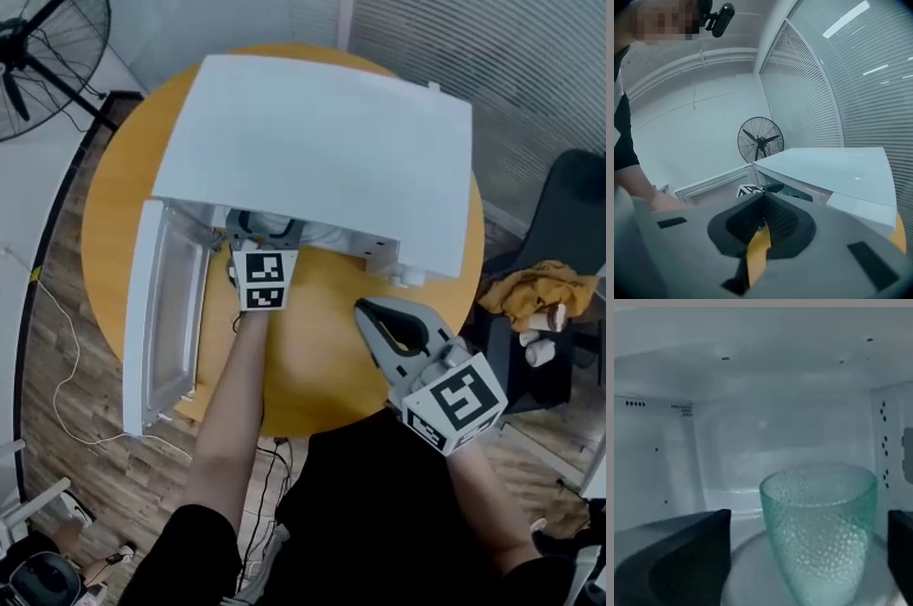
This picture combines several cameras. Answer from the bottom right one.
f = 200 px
The camera's distance to the point at [828, 447] comes out to 0.30 m.
The point at [685, 468] is at a depth of 0.28 m.
The camera's distance to the point at [694, 449] comes out to 0.30 m.
The scene depth at the point at [638, 457] is 0.19 m.
The straight-line distance between the point at [685, 468] and the point at [884, 493] is 0.30 m.
The actual distance between the point at [694, 449] and the point at [638, 457] is close to 0.12 m.
